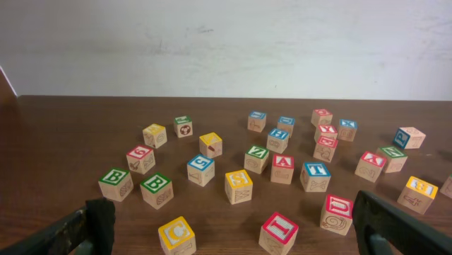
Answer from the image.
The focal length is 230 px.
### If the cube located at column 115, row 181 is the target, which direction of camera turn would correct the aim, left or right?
Left

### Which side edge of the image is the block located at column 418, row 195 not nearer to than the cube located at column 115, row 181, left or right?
Left

